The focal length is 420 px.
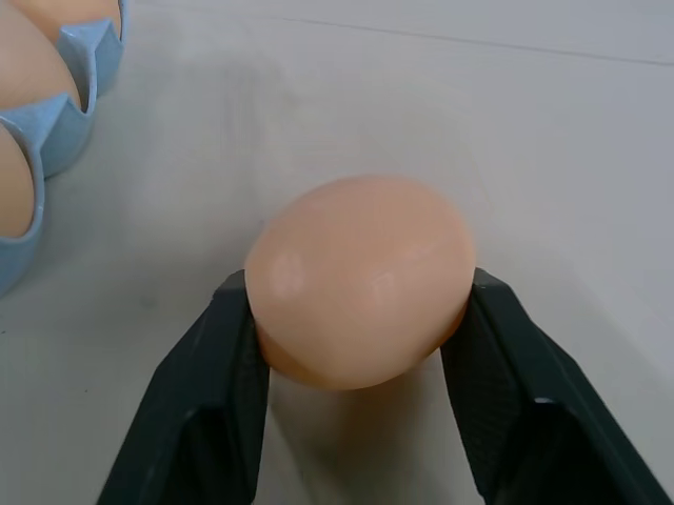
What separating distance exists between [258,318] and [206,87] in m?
0.13

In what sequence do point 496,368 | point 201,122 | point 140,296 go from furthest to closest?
1. point 201,122
2. point 140,296
3. point 496,368

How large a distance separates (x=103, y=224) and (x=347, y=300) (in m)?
0.09

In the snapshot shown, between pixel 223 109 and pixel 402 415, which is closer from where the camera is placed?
pixel 402 415

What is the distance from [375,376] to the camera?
0.07 meters

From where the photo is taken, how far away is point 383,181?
82mm

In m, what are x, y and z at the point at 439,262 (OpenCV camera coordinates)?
(0.019, 0.002, 0.073)

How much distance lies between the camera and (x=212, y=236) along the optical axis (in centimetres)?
12.4

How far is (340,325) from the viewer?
0.07m

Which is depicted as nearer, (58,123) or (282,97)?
(58,123)

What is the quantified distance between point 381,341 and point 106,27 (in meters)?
0.14

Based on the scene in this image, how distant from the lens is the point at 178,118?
0.15 meters

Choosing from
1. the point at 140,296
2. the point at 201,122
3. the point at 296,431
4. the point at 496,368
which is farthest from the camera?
the point at 201,122

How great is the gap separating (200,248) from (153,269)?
14 mm

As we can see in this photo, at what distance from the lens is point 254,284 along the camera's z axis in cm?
7.3

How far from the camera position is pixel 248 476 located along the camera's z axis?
6.5cm

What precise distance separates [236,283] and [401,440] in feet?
0.16

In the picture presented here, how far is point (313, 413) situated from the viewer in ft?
0.29

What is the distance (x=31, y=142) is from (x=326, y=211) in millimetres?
83

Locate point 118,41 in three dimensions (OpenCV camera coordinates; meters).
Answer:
(-0.075, -0.074, 0.144)

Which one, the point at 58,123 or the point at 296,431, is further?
the point at 58,123

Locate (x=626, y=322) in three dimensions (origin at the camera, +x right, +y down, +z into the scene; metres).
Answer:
(0.081, 0.020, 0.113)

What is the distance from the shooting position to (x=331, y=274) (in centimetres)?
6.8
